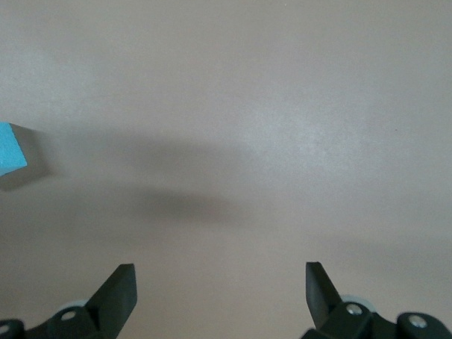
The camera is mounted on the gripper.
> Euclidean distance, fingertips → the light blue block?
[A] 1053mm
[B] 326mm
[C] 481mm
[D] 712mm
B
